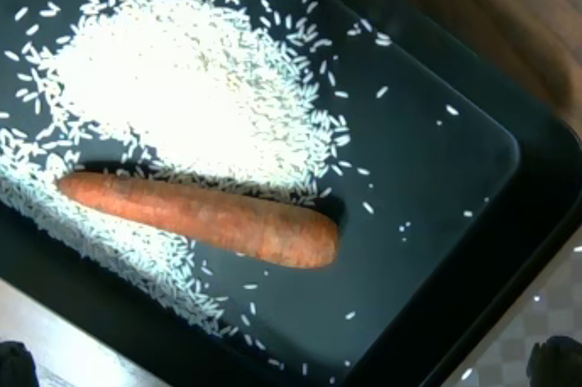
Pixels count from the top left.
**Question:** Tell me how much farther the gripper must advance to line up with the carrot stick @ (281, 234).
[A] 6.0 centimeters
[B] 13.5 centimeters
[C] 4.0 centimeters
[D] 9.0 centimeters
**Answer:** [B] 13.5 centimeters

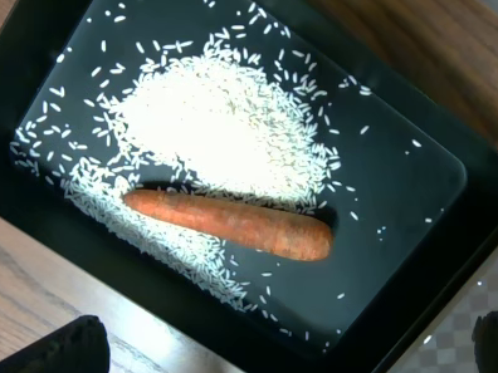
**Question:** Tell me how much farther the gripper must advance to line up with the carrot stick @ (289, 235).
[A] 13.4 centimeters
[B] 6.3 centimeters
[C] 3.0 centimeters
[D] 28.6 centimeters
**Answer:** [A] 13.4 centimeters

